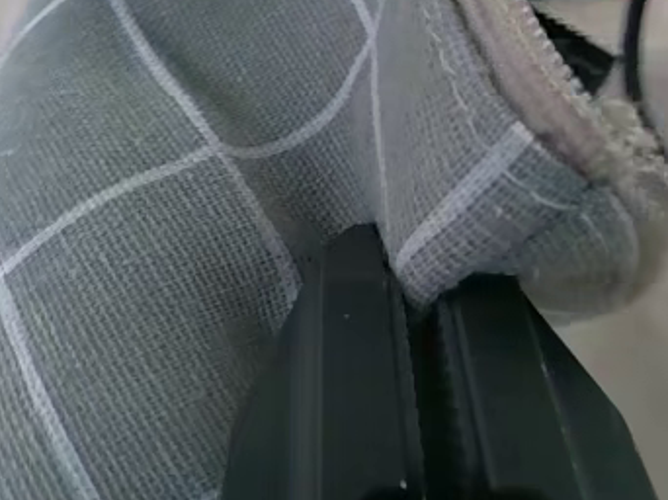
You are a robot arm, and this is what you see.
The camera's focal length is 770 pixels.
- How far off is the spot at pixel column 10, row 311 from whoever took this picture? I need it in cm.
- 9.5 cm
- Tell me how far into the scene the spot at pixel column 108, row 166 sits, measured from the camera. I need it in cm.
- 10.4 cm
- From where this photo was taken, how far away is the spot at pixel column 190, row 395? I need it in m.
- 0.085 m
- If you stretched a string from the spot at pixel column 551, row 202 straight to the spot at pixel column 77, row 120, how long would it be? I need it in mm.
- 71 mm
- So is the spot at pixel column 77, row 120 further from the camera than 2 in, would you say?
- yes
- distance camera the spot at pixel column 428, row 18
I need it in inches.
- 3.2 in
